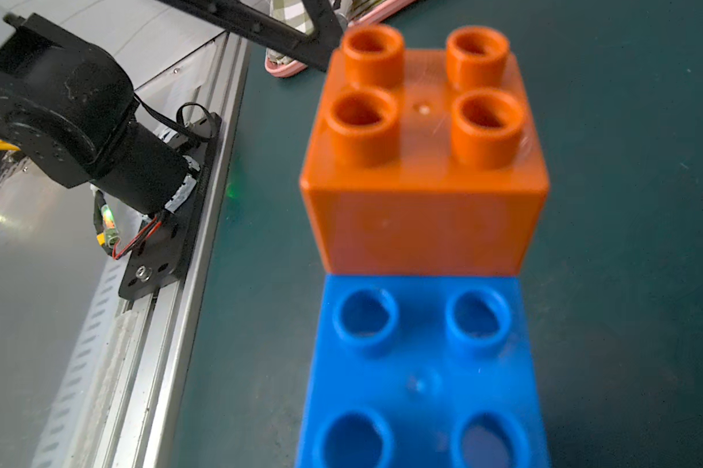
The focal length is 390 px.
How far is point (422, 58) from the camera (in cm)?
8.3
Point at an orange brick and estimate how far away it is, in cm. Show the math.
Position in the image: (425, 181)
Edge pixels: (308, 149), (541, 151)
Span in pixels = sqrt((541 - 308)**2 + (151 - 149)**2) = 233 px
Real span ~ 4.0 cm
Depth = focal length * real span / span in pixels = 390 * 4.0 / 233 = 6.7 cm
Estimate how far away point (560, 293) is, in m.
0.189
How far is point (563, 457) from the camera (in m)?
0.156
